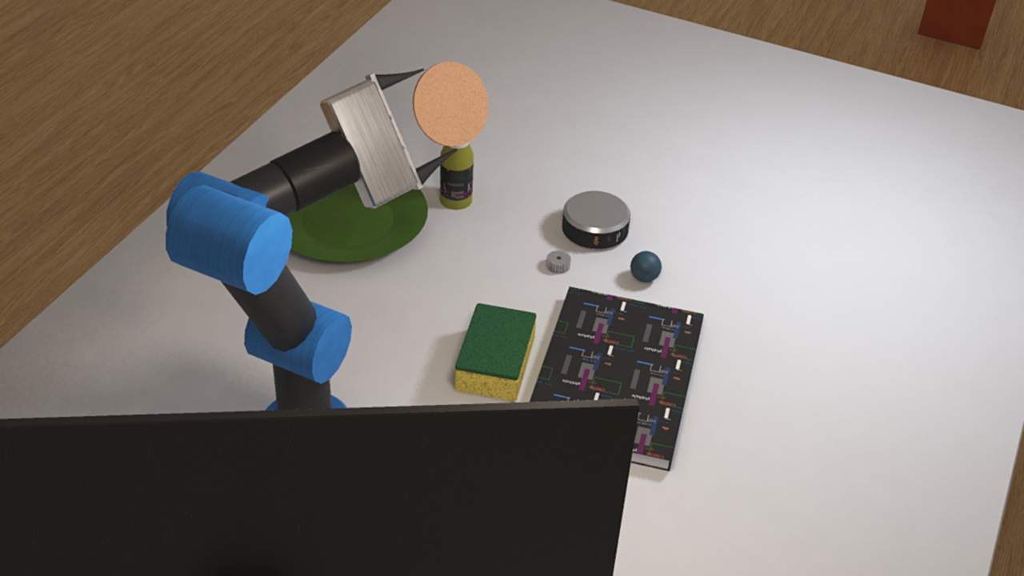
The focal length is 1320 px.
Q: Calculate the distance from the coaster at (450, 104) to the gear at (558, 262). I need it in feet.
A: ~0.9 feet.
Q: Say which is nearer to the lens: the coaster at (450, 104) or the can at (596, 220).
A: The coaster.
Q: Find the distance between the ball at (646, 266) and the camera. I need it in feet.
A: ~5.2 feet.
